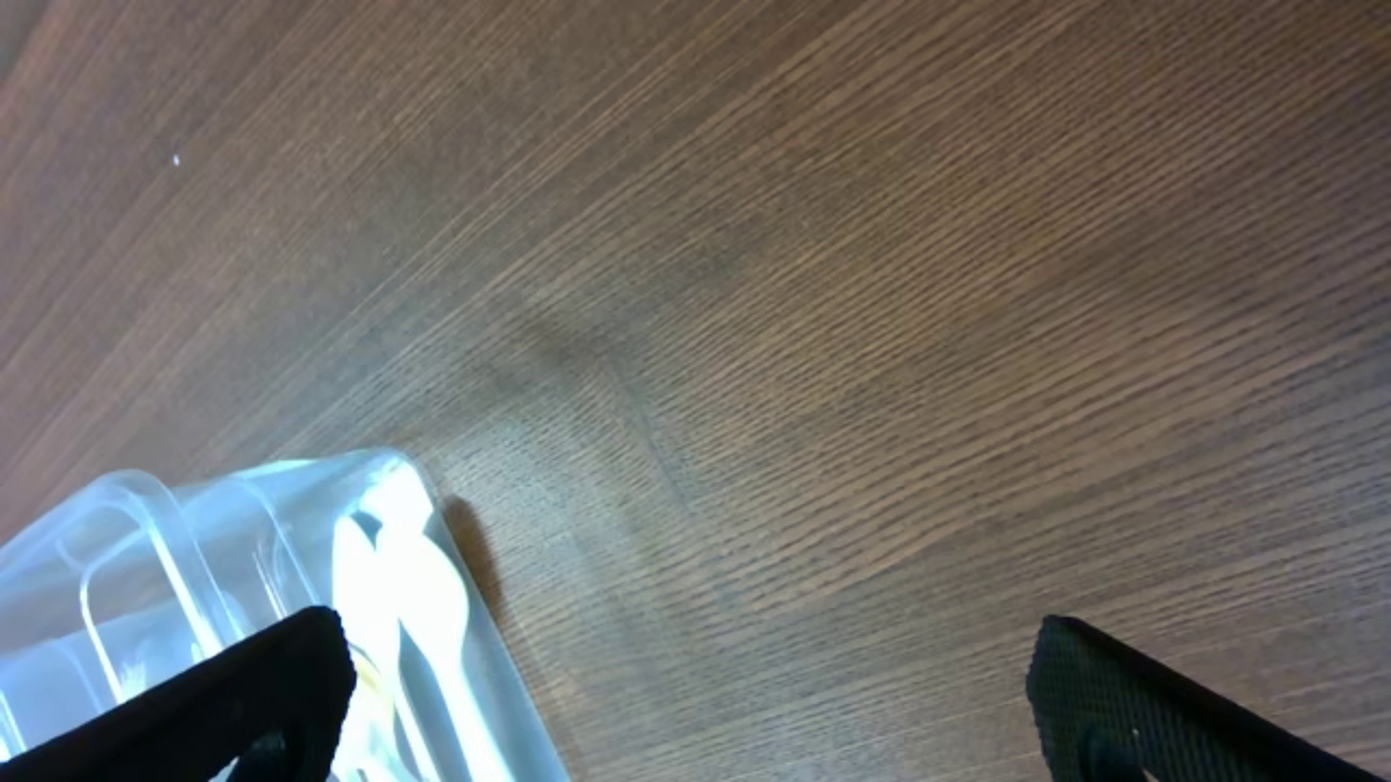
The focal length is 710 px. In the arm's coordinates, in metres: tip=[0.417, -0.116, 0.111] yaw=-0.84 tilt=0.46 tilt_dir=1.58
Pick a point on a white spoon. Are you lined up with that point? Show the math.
White spoon: pixel (422, 585)
Spot straight below the gripper: (836, 455)
Gap right in the picture ~ -0.151 m
Gap up in the picture ~ -0.061 m
Picture right, in the arm's axes = (cos(yaw), sin(yaw)) = (cos(-0.84), sin(-0.84)) = (0.667, -0.745)
Picture up, in the arm's axes = (-sin(yaw), cos(yaw)) = (0.745, 0.667)
Move = gap right * picture right + gap up * picture up = -0.151 * (0.667, -0.745) + (-0.061) * (0.745, 0.667) = (-0.146, 0.072) m
Goal = tip + move = (0.417, -0.116) + (-0.146, 0.072) = (0.271, -0.044) m
Distance to move = sqrt((-0.146)**2 + 0.072**2) = 0.163 m
Lined up (within 0.02 m)? 0.163 >= 0.02, so no
